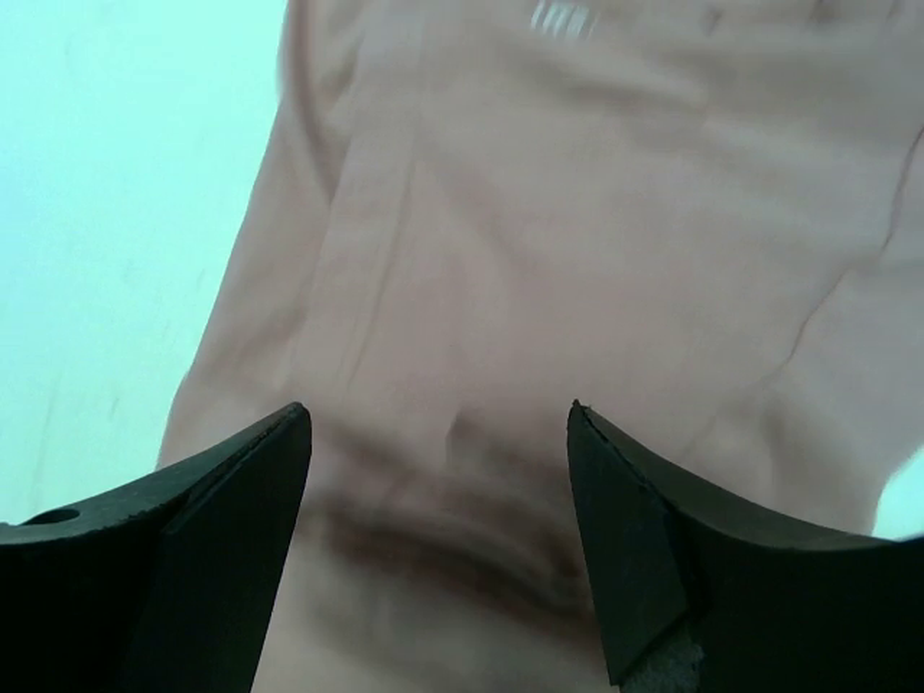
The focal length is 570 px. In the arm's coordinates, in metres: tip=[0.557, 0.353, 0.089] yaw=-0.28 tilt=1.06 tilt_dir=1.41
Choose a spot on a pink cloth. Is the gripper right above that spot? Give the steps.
Pink cloth: pixel (640, 208)
Spot straight below the gripper: (470, 424)
Gap right in the picture: about 0.060 m
Gap up in the picture: about 0.080 m
Picture right, in the arm's axes = (cos(yaw), sin(yaw)) = (cos(-0.28), sin(-0.28)) = (0.961, -0.276)
Picture up, in the arm's axes = (-sin(yaw), cos(yaw)) = (0.276, 0.961)
Move = gap right * picture right + gap up * picture up = 0.060 * (0.961, -0.276) + 0.080 * (0.276, 0.961) = (0.080, 0.060) m
New position = tip + move = (0.557, 0.353) + (0.080, 0.060) = (0.637, 0.413) m
Distance to move = sqrt(0.080^2 + 0.060^2) = 0.100 m
Lined up (within 0.02 m)? 0.100 >= 0.02, so no
